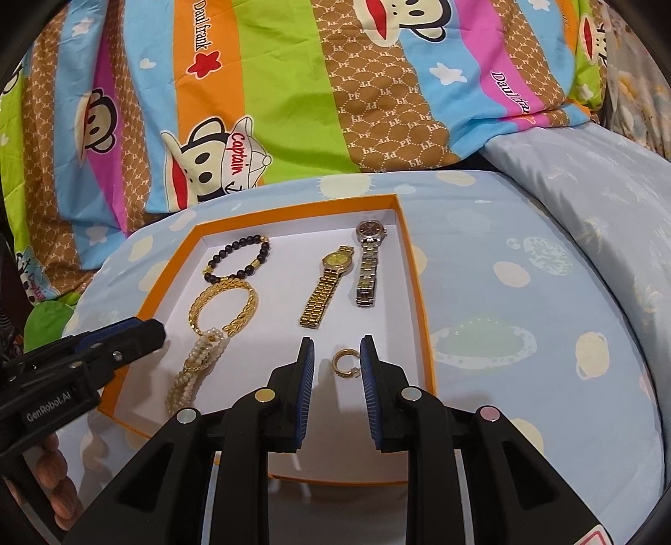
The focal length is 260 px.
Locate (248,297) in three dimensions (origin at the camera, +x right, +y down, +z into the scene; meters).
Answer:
(-0.070, 0.012, 0.197)

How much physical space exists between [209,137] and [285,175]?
0.17 meters

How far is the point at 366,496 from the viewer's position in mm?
91

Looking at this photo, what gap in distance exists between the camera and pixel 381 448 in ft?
0.22

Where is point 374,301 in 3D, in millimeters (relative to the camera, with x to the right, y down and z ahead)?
(25, 13, 172)

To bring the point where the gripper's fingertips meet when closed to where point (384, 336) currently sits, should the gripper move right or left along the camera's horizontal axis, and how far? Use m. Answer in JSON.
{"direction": "right", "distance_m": 0.028}

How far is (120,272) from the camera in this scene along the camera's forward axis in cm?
27.6

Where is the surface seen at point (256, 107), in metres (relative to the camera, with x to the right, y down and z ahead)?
(-0.132, -0.285, 0.341)

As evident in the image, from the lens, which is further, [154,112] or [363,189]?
[154,112]

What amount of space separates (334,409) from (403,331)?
62 mm

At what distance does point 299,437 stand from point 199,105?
50.2 cm

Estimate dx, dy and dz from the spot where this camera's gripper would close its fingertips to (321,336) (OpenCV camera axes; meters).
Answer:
(-0.011, -0.002, 0.032)

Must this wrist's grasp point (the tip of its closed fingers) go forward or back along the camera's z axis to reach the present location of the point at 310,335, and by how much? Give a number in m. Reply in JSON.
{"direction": "forward", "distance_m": 0.034}

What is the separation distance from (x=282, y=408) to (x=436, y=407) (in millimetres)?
49

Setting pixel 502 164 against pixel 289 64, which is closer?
pixel 502 164

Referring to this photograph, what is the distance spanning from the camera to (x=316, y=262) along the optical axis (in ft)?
0.69

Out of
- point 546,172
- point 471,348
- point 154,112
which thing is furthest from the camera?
point 154,112

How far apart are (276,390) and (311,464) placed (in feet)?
0.19

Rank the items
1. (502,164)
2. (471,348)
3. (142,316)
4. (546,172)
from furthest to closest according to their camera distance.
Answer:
(502,164) → (546,172) → (142,316) → (471,348)

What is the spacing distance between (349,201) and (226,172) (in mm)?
262

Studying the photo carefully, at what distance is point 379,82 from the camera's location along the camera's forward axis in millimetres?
317

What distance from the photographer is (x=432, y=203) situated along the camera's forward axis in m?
0.24

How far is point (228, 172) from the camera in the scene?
0.37 meters

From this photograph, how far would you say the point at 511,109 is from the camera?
0.29 m

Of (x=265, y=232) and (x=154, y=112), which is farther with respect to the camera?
(x=154, y=112)

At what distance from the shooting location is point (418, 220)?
0.23 metres

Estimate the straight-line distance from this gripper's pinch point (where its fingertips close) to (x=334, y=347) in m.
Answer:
0.03
